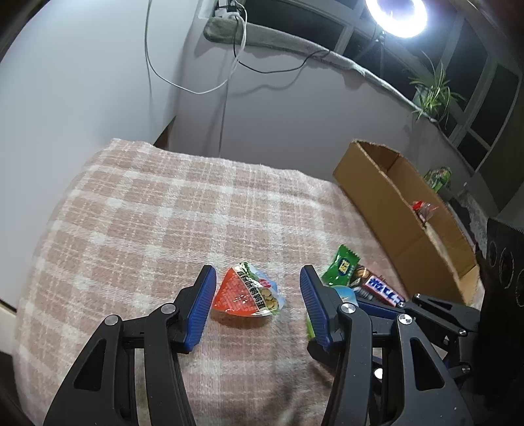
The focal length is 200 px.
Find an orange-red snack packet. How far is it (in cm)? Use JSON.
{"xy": [246, 293], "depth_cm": 11.6}
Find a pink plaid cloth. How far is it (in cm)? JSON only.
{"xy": [131, 234], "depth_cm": 13.5}
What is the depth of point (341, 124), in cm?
58.3
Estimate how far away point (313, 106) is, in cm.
54.1
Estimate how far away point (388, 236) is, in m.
0.198
